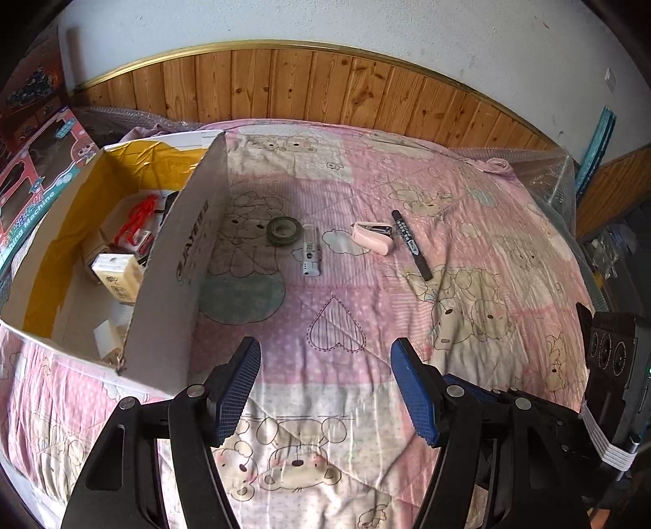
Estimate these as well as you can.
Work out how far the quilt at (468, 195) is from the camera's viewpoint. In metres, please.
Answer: 0.495 metres
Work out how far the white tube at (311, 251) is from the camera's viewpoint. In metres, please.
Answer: 0.321 metres
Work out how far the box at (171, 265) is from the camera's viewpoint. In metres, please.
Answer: 0.179 metres
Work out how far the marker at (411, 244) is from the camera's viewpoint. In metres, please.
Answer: 0.352 metres
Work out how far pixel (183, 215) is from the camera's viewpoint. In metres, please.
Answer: 0.196 metres
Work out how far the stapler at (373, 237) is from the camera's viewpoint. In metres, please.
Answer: 0.332 metres
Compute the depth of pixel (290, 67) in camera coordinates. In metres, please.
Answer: 0.415 metres
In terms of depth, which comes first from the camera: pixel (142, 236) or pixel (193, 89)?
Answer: pixel (142, 236)
